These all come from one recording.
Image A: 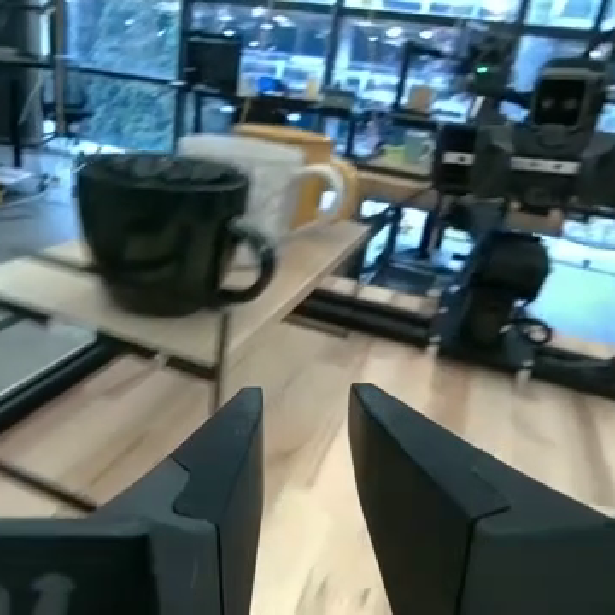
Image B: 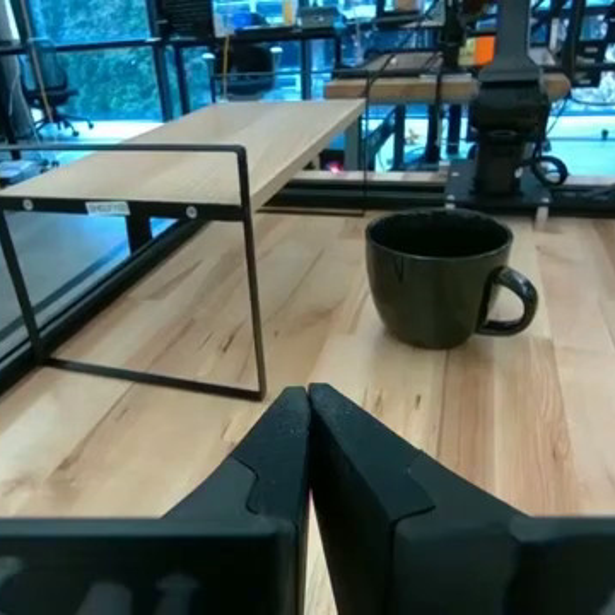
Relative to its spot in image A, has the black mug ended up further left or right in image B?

Right.

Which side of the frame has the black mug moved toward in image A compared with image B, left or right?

Left.

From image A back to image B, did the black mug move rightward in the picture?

Yes.

